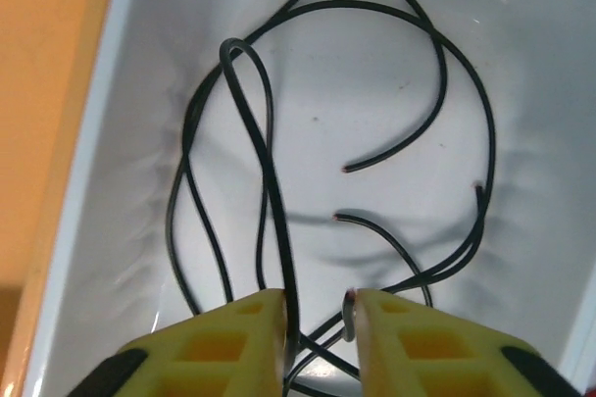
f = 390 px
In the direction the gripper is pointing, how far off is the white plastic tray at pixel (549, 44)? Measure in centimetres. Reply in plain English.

Looks like 8.6 cm.

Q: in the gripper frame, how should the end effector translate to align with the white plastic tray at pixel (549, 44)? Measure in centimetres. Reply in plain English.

Slide 8.9 cm to the right and 4.9 cm up.

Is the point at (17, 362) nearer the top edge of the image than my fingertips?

No.

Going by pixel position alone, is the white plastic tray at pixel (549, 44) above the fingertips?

Yes.

